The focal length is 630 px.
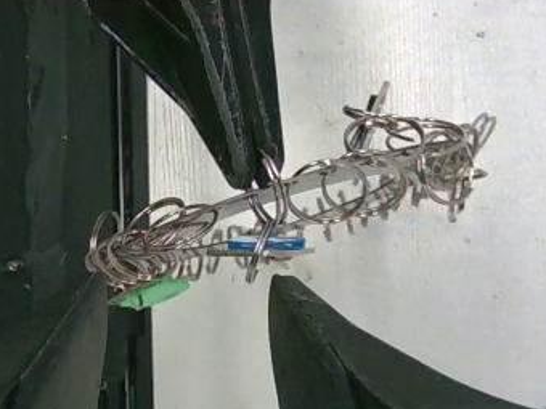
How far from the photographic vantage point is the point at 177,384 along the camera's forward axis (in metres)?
0.424

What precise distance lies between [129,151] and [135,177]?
0.019 metres

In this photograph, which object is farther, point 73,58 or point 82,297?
point 73,58

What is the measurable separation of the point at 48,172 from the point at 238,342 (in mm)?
180

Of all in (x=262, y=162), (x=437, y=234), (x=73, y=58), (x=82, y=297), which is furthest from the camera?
(x=73, y=58)

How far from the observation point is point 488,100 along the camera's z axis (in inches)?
16.50

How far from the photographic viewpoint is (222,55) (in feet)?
0.501

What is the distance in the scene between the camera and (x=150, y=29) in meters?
0.182

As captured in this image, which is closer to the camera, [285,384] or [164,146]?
[285,384]

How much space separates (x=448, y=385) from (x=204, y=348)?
35.4cm

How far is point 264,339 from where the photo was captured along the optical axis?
421mm

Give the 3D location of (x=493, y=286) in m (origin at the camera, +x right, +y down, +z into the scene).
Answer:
(0.136, 0.051, 0.412)

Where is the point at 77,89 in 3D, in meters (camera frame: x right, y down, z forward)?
(-0.141, -0.083, 0.443)

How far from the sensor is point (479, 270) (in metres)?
0.413

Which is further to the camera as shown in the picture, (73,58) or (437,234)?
(73,58)

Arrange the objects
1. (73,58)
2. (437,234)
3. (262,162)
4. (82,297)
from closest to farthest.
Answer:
1. (82,297)
2. (262,162)
3. (437,234)
4. (73,58)

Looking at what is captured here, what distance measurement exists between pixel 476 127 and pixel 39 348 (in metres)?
0.356

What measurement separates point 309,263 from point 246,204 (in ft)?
0.828

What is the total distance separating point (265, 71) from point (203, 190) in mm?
280

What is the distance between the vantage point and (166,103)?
0.443 metres

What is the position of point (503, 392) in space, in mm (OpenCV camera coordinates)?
(141, 116, 407)

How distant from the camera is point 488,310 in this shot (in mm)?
411

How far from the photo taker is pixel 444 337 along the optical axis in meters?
0.412
